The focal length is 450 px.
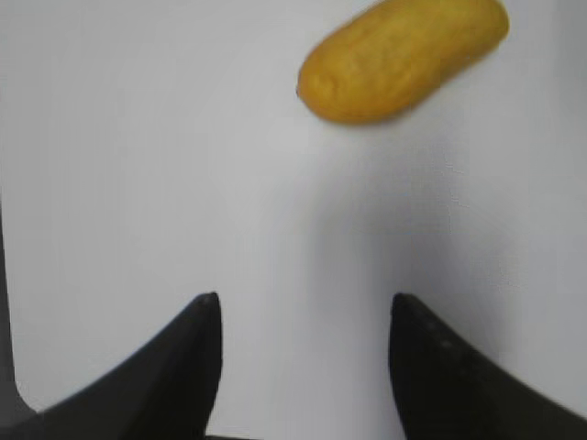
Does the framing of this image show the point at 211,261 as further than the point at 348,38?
Yes

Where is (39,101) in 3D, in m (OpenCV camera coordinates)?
(-0.159, -0.065, 0.285)

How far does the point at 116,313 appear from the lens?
11.85 inches

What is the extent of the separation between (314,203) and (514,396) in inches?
8.42

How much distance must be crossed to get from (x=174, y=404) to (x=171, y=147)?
0.22m

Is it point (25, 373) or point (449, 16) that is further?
point (25, 373)

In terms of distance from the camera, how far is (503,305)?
28.5cm

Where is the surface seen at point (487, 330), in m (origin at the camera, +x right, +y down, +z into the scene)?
(0.123, 0.079, 0.288)

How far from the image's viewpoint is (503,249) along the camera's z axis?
0.28m

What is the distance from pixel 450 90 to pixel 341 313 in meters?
0.15

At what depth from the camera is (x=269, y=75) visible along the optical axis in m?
0.28

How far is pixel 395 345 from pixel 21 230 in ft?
0.90

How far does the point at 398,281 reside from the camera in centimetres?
28.7

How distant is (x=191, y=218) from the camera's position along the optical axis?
28.9cm

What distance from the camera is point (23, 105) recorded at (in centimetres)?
28.6

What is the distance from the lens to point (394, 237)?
0.28 m

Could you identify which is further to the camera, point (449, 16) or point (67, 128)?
point (67, 128)

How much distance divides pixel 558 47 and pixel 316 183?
160mm

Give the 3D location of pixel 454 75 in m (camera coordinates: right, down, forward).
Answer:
(0.095, -0.076, 0.268)

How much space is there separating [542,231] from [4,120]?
1.123ft

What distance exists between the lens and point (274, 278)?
0.957 ft
